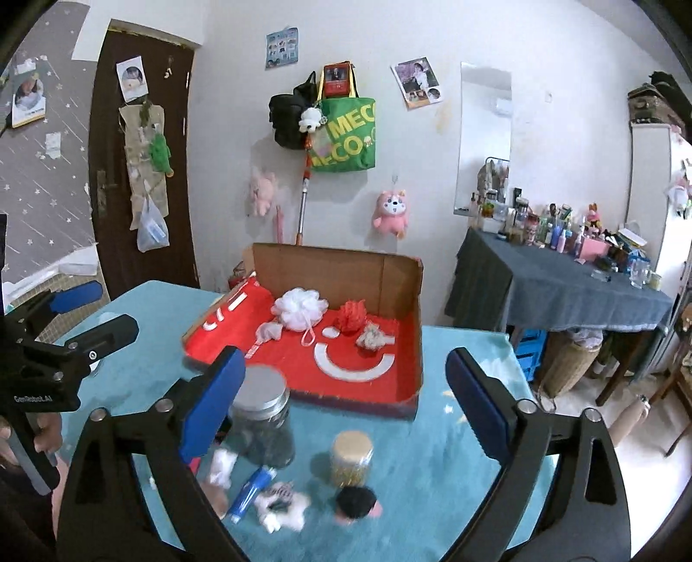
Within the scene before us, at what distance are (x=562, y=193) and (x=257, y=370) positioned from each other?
1695mm

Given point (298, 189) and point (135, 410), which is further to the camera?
point (298, 189)

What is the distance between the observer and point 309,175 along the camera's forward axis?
1.394 metres

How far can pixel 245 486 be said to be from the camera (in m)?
0.197

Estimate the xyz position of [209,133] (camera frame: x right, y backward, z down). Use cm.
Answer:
(-88.4, -142.4, -94.0)

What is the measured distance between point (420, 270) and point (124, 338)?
0.451 m

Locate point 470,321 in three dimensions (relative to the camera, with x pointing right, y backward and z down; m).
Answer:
(0.563, -1.076, 0.202)

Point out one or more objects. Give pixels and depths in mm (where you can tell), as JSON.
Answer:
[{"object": "beige scrunchie", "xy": [373, 337], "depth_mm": 432}, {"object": "red puff", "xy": [353, 316], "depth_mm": 468}, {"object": "gold-filled jar", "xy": [351, 458], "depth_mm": 196}, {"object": "small white cloth", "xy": [269, 332], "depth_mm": 459}, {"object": "lidded glass jar", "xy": [262, 415]}, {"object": "dark round plush", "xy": [357, 502], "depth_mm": 187}]

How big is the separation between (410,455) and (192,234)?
1.988m

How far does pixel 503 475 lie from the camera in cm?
4.1

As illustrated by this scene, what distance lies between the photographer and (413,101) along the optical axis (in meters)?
1.137

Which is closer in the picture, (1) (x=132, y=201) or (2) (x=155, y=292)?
(2) (x=155, y=292)

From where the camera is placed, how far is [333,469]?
21.3 cm

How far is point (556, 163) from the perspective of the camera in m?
1.044

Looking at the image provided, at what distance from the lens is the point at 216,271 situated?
182.4cm

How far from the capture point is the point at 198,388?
75 mm

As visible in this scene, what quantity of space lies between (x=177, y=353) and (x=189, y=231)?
161.9 centimetres

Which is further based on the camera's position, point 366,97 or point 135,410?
point 366,97
